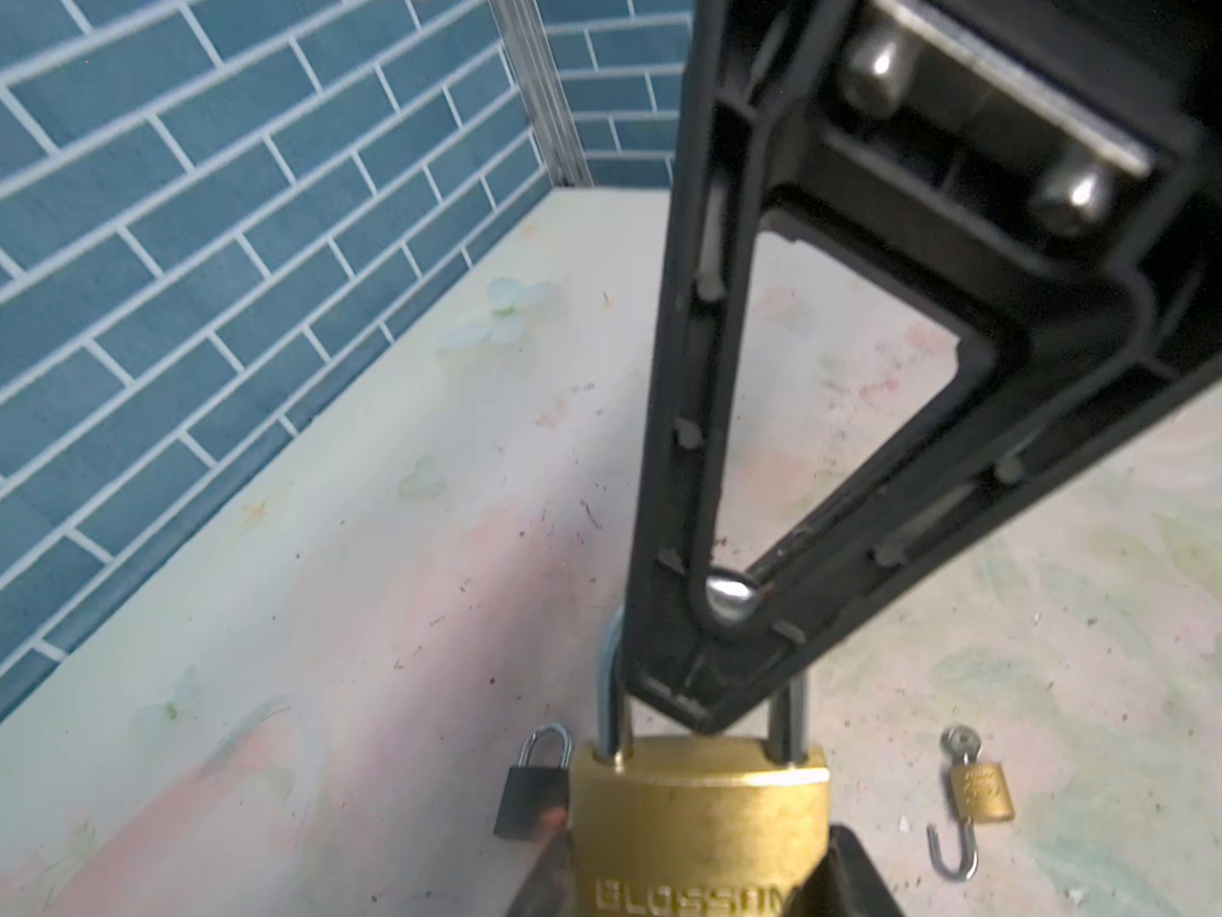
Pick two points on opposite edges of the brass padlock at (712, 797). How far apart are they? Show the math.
True span ≈ 3.5 cm
Edge pixels: (571, 782), (828, 810)
Span in pixels = √((828 − 571)² + (810 − 782)²) = 259 px
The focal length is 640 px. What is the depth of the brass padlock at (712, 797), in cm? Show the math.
Depth = focal length × true span ÷ span in pixels = 640 × 3.5 ÷ 259 = 8.6 cm
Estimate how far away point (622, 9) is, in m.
0.630
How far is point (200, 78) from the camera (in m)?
0.458
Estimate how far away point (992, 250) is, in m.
0.065
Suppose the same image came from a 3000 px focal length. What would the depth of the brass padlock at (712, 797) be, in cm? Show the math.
Depth = focal length × true span ÷ span in pixels = 3000 × 3.5 ÷ 259 = 40.5 cm
